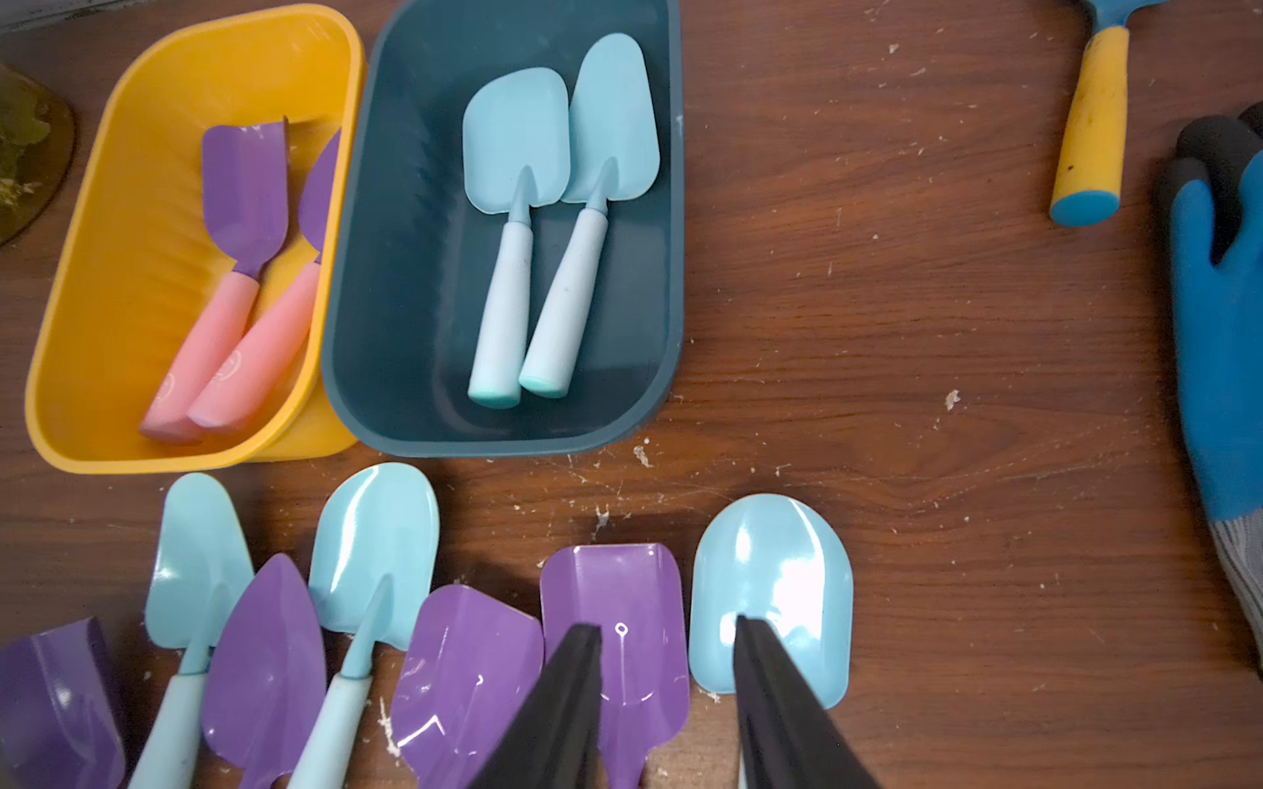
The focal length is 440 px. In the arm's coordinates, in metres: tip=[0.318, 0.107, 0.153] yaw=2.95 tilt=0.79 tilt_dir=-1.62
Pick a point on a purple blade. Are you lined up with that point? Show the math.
Purple blade: at (643, 595)
Spot straight below the gripper: (697, 598)
Offset right in the picture ≈ -0.025 m
Offset up in the picture ≈ 0.001 m
Picture right, in the arm's axes = (cos(yaw), sin(yaw)) = (cos(2.95), sin(2.95)) = (-0.982, 0.190)
Picture up, in the arm's axes = (-sin(yaw), cos(yaw)) = (-0.190, -0.982)
Move = offset right × picture right + offset up × picture up = -0.025 × (-0.982, 0.190) + 0.001 × (-0.190, -0.982) = (0.024, -0.006) m
Goal = tip + move = (0.318, 0.107) + (0.024, -0.006) = (0.342, 0.101) m
Distance to move = √(0.024² + (-0.006)²) = 0.025 m
Lined up (within 0.02 m)? 0.025 ≥ 0.02, so no
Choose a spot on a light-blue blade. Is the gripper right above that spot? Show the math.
Light-blue blade: at (786, 559)
Spot straight below the gripper: (697, 598)
Offset right in the picture ≈ 0.041 m
Offset up in the picture ≈ 0.017 m
Picture right, in the arm's axes = (cos(yaw), sin(yaw)) = (cos(2.95), sin(2.95)) = (-0.982, 0.190)
Picture up, in the arm's axes = (-sin(yaw), cos(yaw)) = (-0.190, -0.982)
Move = offset right × picture right + offset up × picture up = 0.041 × (-0.982, 0.190) + 0.017 × (-0.190, -0.982) = (-0.043, -0.009) m
Goal = tip + move = (0.318, 0.107) + (-0.043, -0.009) = (0.275, 0.098) m
Distance to move = √((-0.043)² + (-0.009)²) = 0.044 m
Lined up (within 0.02 m)? 0.044 ≥ 0.02, so no
